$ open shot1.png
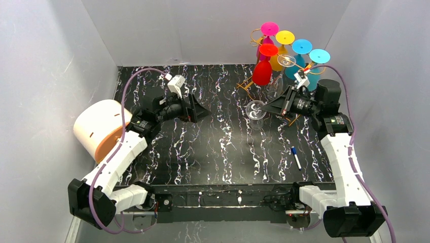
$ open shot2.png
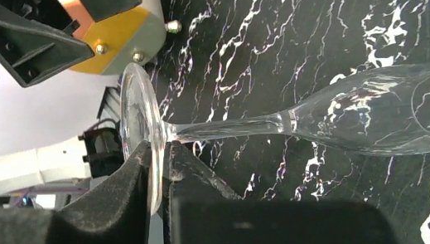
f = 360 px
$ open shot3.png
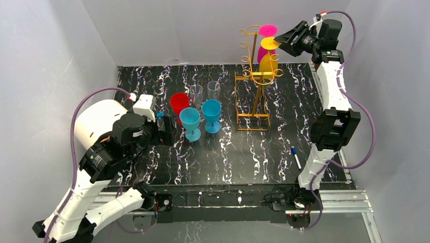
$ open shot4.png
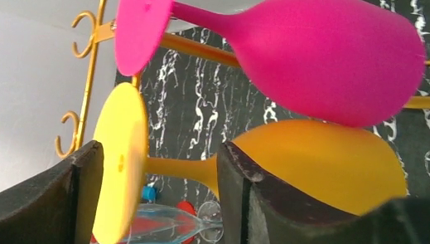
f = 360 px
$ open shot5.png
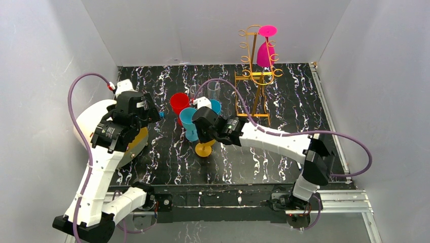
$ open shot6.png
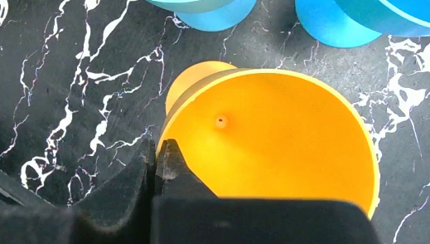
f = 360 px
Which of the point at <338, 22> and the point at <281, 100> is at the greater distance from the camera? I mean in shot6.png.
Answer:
the point at <338, 22>
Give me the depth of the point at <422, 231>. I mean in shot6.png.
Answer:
about 11.9 in
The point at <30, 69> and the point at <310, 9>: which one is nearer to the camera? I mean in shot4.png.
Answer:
the point at <310, 9>
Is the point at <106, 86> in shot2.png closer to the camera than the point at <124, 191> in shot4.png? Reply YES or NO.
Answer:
NO
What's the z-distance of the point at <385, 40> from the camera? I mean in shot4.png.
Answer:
about 8.1 in
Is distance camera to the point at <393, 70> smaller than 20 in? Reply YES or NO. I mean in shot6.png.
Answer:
YES
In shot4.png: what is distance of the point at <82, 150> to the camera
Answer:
about 4.9 in
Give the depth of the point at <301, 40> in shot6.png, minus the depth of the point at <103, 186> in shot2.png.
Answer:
7.6 in
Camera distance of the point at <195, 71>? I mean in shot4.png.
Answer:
about 27.7 in
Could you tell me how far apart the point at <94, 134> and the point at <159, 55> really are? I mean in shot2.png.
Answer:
about 8.8 in
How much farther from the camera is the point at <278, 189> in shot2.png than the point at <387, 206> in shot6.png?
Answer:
7.4 in
